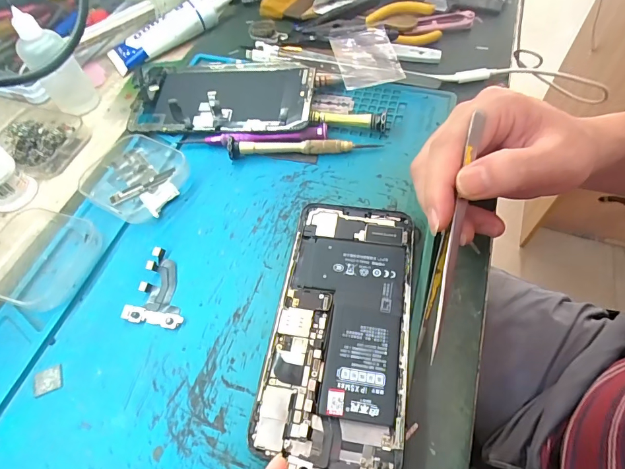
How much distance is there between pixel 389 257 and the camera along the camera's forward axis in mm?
239

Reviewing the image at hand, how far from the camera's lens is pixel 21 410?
20.8cm

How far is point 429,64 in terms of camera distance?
1.150 feet

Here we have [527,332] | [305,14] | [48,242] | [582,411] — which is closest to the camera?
[48,242]

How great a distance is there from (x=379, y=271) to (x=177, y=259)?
13.2 centimetres

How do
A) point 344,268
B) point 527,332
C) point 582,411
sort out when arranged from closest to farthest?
point 344,268 < point 582,411 < point 527,332

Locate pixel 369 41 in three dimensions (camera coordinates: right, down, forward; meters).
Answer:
(0.051, -0.173, 0.346)

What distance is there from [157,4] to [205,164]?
0.204 meters

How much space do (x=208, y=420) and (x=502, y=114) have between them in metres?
0.225

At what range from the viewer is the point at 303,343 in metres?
0.214

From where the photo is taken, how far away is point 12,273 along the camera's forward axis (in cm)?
25.2

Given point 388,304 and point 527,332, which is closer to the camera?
point 388,304

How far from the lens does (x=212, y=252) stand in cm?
25.6

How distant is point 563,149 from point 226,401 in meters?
0.221

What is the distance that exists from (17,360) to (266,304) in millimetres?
146

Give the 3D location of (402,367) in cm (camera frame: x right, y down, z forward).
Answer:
(4.8, 7.1, 20.2)

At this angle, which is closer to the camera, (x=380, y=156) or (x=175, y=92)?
(x=380, y=156)

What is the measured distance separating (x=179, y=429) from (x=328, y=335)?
9.2 cm

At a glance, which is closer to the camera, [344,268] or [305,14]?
[344,268]

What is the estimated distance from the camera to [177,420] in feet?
0.660

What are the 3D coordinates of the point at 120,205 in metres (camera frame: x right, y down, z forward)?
(-0.137, -0.020, 0.275)

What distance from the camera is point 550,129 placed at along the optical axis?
205mm

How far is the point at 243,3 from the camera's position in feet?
1.395
